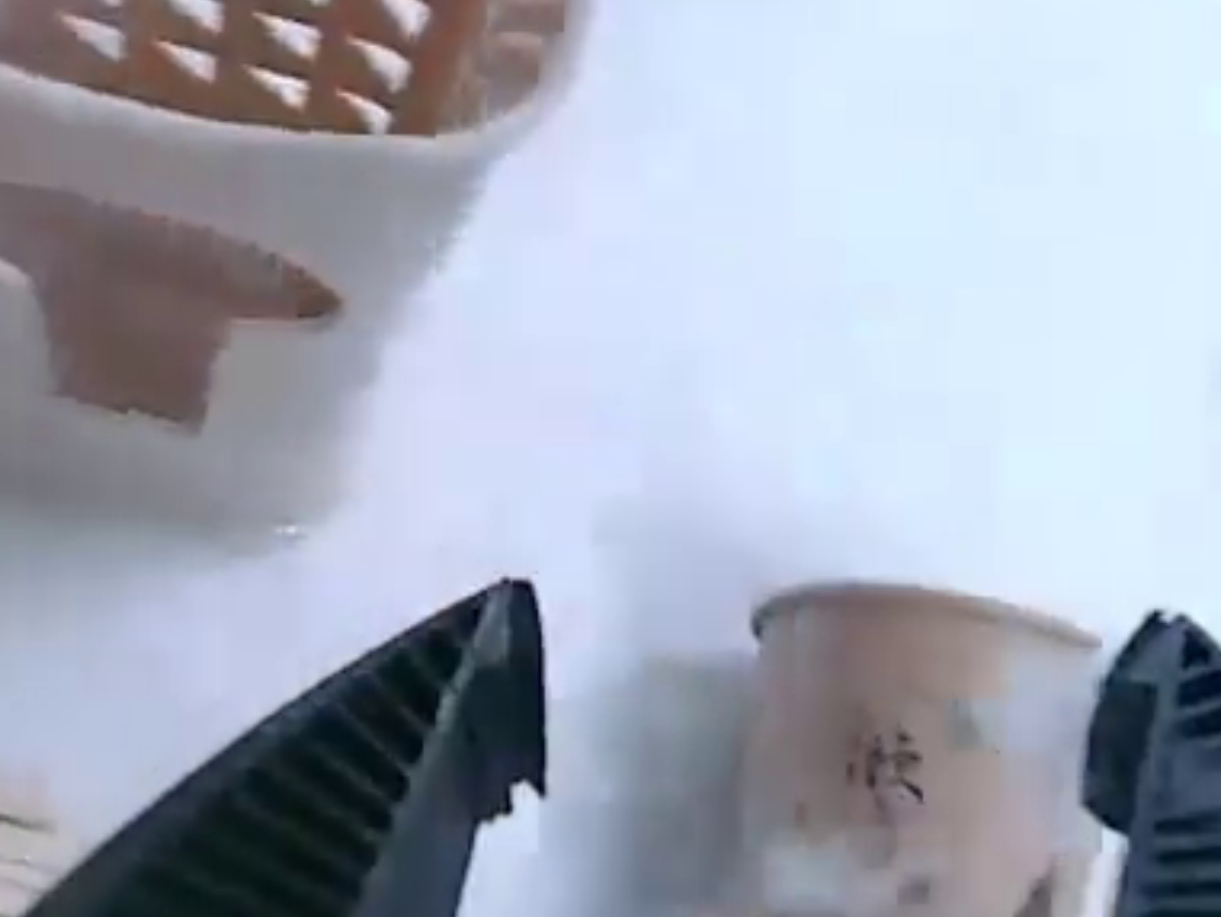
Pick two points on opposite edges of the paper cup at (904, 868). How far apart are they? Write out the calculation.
Physical span ≈ 5.6 cm
Endpoints: (744, 853), (1085, 886)
Span in the image = √((1085 − 744)² + (886 − 853)²) = 343 px
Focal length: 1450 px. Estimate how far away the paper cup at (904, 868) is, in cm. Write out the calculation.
Depth = focal length × physical span / span in the image = 1450 × 5.6 / 343 = 23.7 cm
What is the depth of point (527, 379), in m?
0.322
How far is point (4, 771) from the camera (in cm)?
25.5
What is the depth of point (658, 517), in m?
0.321
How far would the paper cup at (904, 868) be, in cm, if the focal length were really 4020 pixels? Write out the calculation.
Depth = focal length × physical span / span in the image = 4020 × 5.6 / 343 = 65.6 cm
